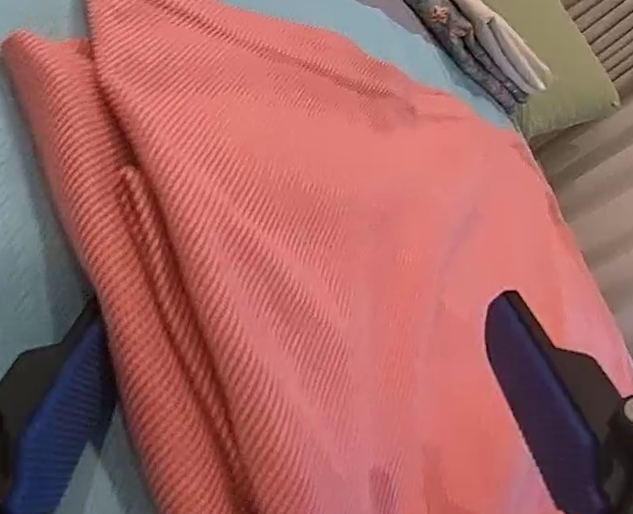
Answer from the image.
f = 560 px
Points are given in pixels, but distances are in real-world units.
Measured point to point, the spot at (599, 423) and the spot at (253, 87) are 14.0cm apart.
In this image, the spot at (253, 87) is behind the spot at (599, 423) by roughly 9.3cm.
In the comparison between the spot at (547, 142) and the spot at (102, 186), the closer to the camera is the spot at (102, 186).
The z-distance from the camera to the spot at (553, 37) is 115.1cm.
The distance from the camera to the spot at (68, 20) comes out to 13.8cm.
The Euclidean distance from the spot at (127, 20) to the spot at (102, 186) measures 5.9cm.
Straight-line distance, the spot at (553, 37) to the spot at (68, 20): 126.7cm.
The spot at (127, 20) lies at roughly 14.1cm from the camera.
